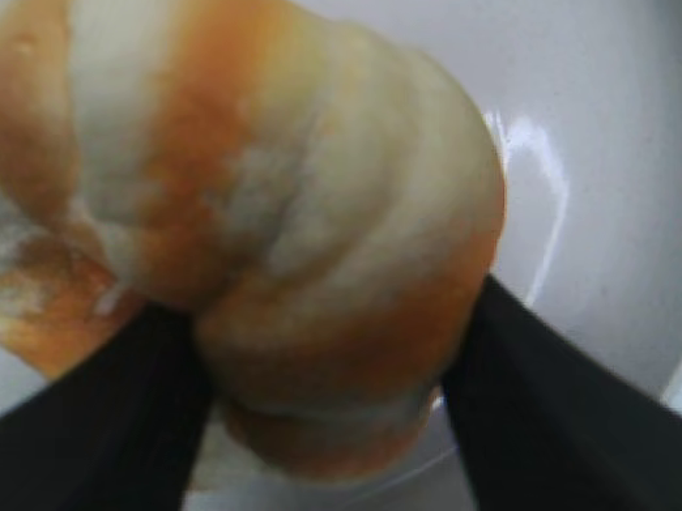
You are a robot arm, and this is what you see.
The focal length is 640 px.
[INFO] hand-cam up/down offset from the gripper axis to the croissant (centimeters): up 2.8
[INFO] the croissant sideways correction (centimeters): left 0.3
